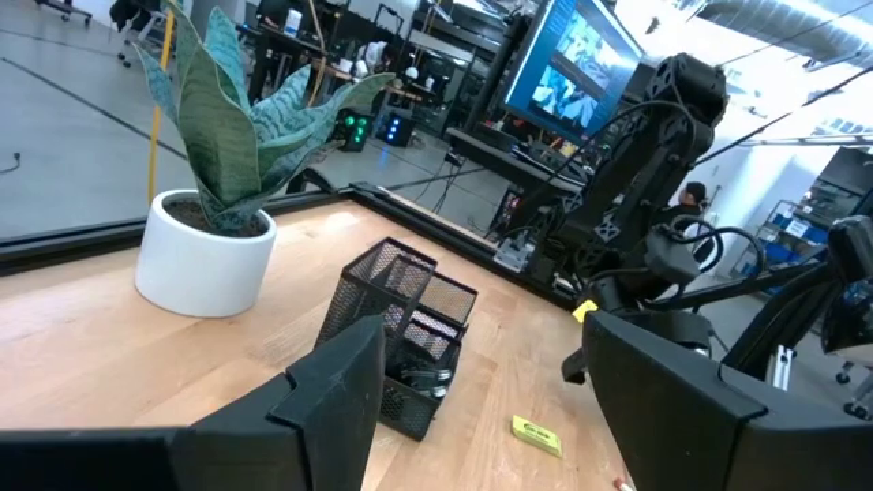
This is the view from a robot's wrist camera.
**Horizontal position check: is the organizer at (396, 334) right or left of the pot at (206, 253) in the image?**
right

**To get the organizer at (396, 334) onto the pot at (206, 253), is the required image direction down or up?**
up

